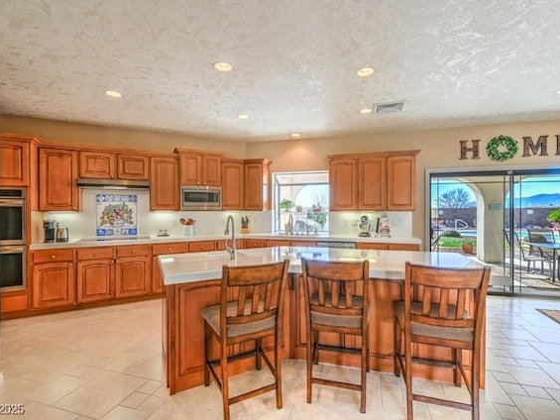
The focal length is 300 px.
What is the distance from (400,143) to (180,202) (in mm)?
4209

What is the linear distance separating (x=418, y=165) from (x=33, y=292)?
636cm

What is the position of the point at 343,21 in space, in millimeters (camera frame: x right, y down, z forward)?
(479, -1420, 2226)

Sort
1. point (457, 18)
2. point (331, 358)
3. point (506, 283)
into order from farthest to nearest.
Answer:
point (506, 283), point (331, 358), point (457, 18)

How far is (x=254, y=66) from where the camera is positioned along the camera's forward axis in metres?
2.96

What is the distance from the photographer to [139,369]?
2.73 meters

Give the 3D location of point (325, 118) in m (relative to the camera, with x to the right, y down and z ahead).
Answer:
(0.72, -1.44, 4.66)

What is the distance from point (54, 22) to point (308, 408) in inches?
136

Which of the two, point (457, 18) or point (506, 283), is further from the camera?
point (506, 283)

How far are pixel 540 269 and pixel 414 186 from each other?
2.65 meters

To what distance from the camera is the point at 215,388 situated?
2413 mm

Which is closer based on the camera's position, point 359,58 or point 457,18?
point 457,18

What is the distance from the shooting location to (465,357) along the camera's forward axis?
2421 millimetres

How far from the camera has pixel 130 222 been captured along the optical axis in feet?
17.5

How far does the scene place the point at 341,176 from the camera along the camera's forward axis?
553 centimetres

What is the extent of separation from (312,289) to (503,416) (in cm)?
157

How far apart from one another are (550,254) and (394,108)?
3.91m

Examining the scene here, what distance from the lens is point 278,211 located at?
6.44 metres

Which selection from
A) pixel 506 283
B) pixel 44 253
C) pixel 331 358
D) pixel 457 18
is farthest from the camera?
pixel 506 283

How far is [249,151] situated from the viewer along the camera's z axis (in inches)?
251

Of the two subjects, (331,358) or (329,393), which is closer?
(329,393)

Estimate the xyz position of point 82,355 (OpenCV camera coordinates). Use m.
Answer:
(-1.99, 1.46, 3.04)

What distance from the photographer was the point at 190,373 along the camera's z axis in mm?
2425
